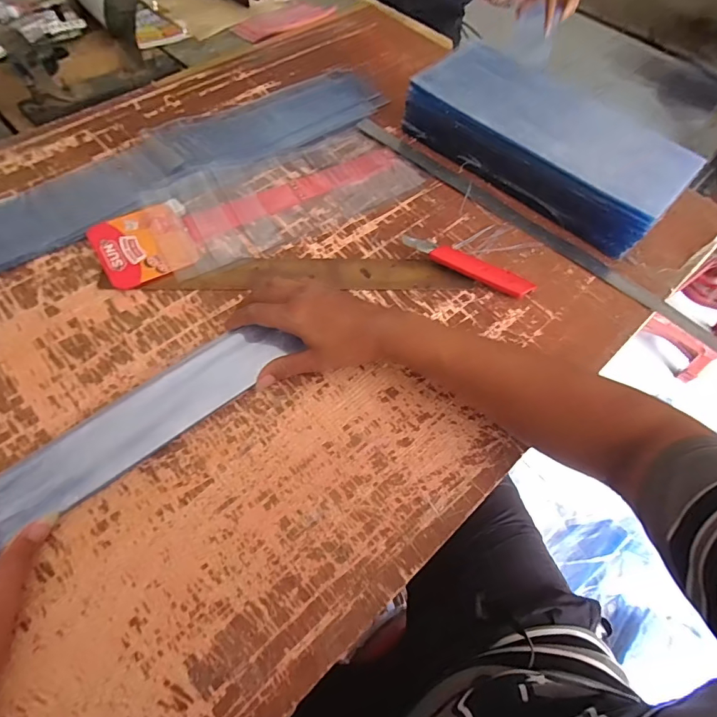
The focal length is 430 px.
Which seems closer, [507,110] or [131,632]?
[131,632]

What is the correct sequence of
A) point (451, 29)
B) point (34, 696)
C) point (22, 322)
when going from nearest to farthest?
point (34, 696) → point (22, 322) → point (451, 29)

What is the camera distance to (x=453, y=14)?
4.382ft

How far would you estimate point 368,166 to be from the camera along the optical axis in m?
0.63

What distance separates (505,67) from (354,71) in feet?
0.88

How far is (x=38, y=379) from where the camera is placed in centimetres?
45.3

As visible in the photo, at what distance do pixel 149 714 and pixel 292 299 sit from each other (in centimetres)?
35.8

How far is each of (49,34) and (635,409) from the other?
1063 mm

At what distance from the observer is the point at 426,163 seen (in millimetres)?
645

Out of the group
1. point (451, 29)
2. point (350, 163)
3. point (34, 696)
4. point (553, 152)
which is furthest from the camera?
point (451, 29)

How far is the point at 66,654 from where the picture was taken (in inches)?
13.33

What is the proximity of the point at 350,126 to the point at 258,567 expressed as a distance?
2.058 ft

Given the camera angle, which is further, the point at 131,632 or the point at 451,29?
the point at 451,29

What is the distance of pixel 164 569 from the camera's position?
370mm

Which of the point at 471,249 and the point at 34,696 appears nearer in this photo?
the point at 34,696

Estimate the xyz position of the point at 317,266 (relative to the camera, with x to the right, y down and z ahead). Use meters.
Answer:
(-0.050, -0.112, 0.541)

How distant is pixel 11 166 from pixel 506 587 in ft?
2.82

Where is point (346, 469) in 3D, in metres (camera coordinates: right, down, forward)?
(-0.011, 0.109, 0.416)

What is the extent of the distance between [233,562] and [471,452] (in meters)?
0.25

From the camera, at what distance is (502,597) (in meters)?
0.52

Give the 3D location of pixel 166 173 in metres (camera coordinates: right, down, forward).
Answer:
(-0.246, -0.237, 0.583)

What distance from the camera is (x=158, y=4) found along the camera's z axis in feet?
2.95

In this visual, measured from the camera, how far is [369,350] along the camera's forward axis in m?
0.42
